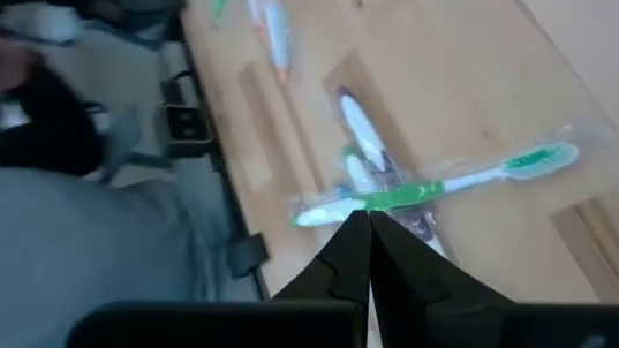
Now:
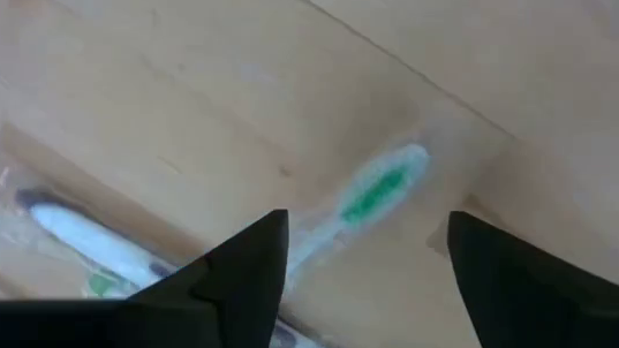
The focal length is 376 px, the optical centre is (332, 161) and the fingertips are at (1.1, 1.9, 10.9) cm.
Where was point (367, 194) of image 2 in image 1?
[526, 160]
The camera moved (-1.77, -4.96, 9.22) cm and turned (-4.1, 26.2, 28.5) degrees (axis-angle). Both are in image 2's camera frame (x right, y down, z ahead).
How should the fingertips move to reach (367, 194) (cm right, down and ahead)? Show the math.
Match in image 1: (526, 160)
Lens distortion: small
With the camera's turn undone = (526, 160) rotated by (4.1, -26.2, -28.5) degrees = (319, 91)
Parallax in y = 91 - 194 = -103 px
Pixels from centre = 91 - 161 = -70 px
Depth = (focal length * move down - pixels from centre * move ahead) / parallax = (376 * (-4.96) - (-70) * 9.22) / (-103) = (-1864.96 - (-645.4)) / (-103) = -1219.56 / (-103) = 11.8 cm
Right of the camera = (x - centre x) * depth / focal length = (367 - 332) * 11.8 / 376 = 1.1 cm
Down from the camera = (y - centre y) * depth / focal length = (194 - 161) * 11.8 / 376 = 1.0 cm
Offset = (right, down, depth) - fingertips = (1.1, 1.0, 11.8) - (1.1, 1.9, 10.9) = (0.0, -0.9, 0.9) cm
Would the fingertips close on that exact spot? maybe
